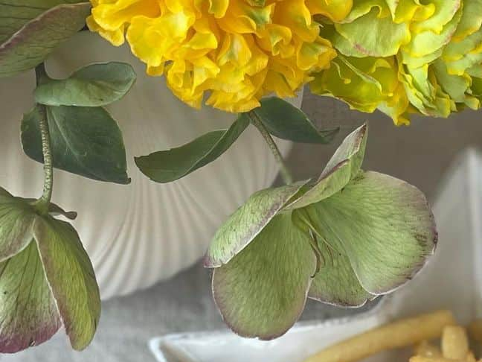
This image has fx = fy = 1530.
How long is it, the green leaf at x=69, y=278?
roughly 3.5 centimetres

Quick check: width of the flower stem at x=45, y=161?
roughly 0.3 centimetres

